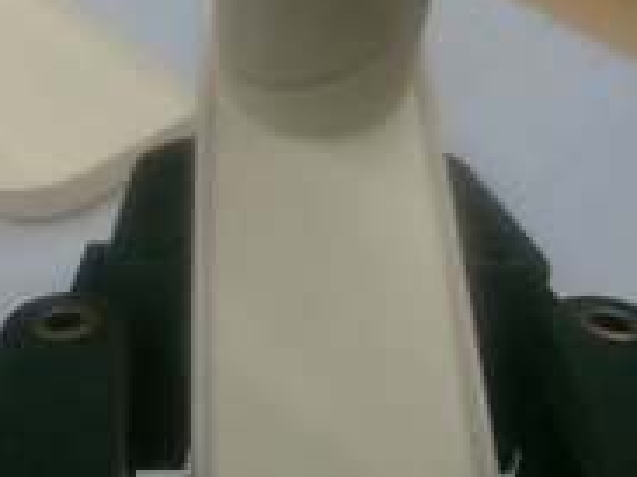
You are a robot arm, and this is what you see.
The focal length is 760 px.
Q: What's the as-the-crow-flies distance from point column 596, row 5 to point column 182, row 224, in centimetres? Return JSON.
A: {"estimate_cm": 35.8}
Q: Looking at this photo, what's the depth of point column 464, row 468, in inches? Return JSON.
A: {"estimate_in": 2.7}
